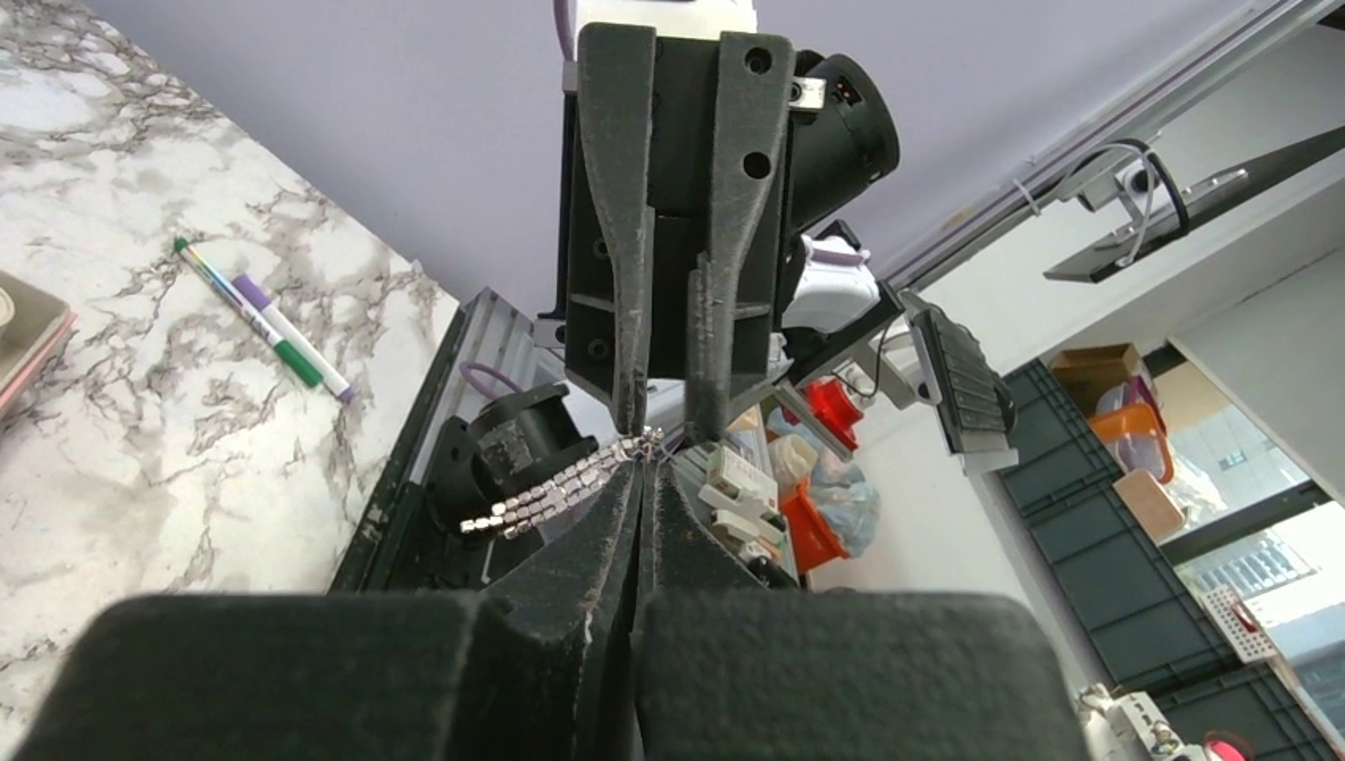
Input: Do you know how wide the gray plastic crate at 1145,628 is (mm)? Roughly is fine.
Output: 306
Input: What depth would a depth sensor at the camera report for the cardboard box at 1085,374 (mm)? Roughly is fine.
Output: 2688
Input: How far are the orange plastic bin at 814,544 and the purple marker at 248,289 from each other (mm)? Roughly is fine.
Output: 2173
